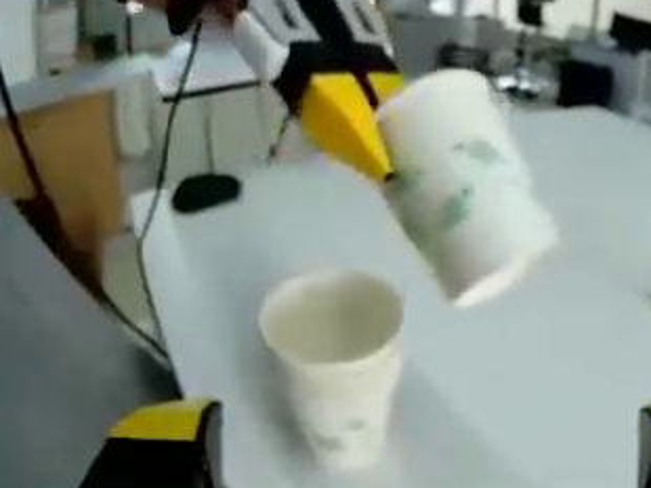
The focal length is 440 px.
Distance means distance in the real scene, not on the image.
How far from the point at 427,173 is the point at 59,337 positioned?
0.272 meters

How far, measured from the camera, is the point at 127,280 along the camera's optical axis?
5.682ft

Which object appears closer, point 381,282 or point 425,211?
point 425,211

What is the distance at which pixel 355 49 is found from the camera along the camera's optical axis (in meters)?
0.192

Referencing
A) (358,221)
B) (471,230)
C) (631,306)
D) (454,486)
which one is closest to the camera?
(471,230)

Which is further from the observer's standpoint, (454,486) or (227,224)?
(227,224)

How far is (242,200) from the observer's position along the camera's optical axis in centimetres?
58.2

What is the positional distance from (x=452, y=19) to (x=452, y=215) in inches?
214.41

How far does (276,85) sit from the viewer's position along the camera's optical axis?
0.187 m

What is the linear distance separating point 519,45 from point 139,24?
186.75 inches

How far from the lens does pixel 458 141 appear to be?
0.162 m

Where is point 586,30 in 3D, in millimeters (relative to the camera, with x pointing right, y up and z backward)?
(3082, 2625, -4290)

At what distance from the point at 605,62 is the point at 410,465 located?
433.5 cm

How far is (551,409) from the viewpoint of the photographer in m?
0.271

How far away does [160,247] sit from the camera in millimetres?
491

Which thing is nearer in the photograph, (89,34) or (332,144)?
(332,144)

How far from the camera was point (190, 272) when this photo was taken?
1.468 feet

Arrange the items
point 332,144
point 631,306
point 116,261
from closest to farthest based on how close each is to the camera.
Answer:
point 332,144 < point 631,306 < point 116,261

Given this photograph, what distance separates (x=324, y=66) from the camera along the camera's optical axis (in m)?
0.175

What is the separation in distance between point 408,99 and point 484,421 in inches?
8.61

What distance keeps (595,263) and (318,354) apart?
1.113ft

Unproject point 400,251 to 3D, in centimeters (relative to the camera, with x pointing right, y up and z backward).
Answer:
(7.8, -0.8, -46.3)

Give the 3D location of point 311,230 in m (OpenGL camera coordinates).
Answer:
(-0.016, 0.015, -0.510)
